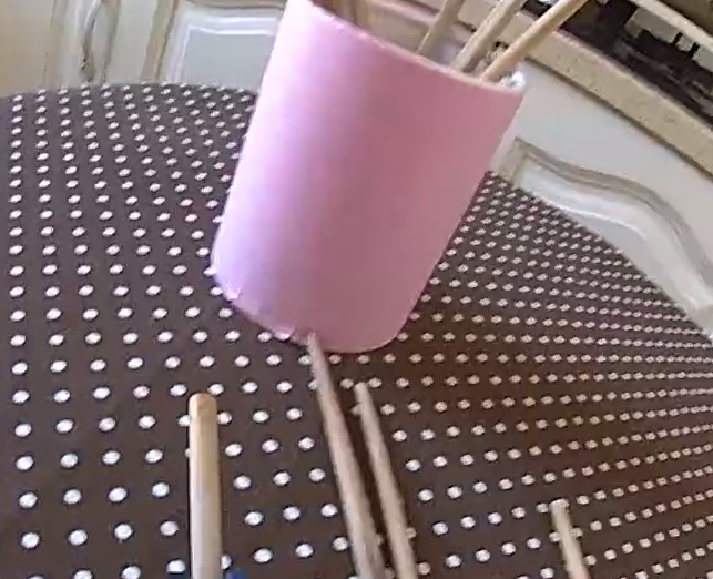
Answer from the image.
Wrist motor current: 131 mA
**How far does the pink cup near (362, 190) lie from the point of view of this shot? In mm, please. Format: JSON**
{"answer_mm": 206}

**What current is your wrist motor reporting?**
131 mA

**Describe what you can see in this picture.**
A pink container holding wooden sticks is on a polka-dotted tablecloth, with more wooden sticks in the foreground and pale cabinets behind.

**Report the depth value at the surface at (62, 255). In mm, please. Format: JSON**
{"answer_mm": 230}

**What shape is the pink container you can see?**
Roughly cylindrical

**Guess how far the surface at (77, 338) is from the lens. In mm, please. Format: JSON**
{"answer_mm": 201}

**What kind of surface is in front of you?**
It is a table covered with a dark brown cloth with white polka dots, in what looks like a kitchen.

